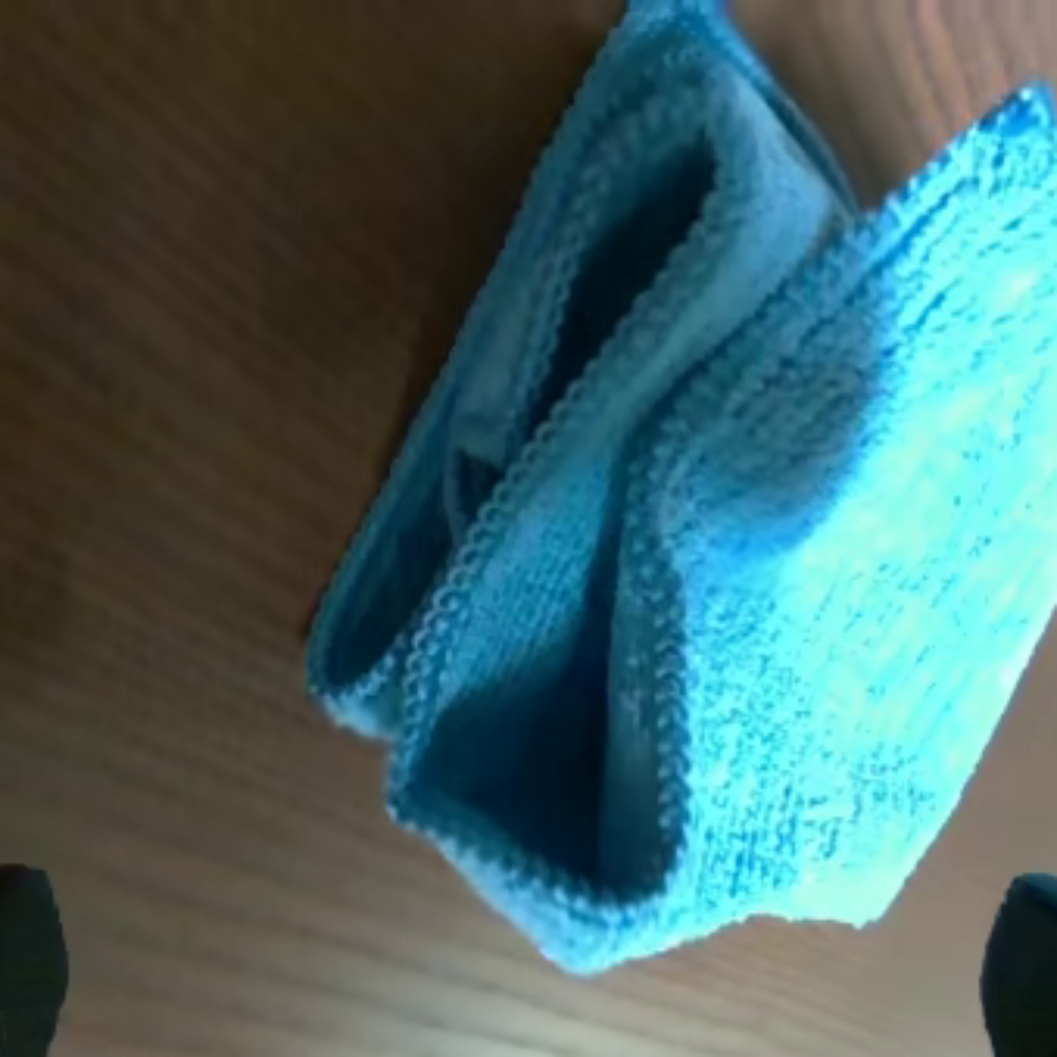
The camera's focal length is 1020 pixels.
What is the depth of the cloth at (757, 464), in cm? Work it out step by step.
True span ≈ 10.1 cm
Endpoints: (524, 935), (890, 197)
Span in pixels = √((890 - 524)² + (935 - 197)²) = 824 px
Depth = focal length × true span / span in pixels = 1020 × 10.1 / 824 = 12.5 cm
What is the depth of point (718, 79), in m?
0.127
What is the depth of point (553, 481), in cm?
11.7
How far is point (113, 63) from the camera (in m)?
0.108
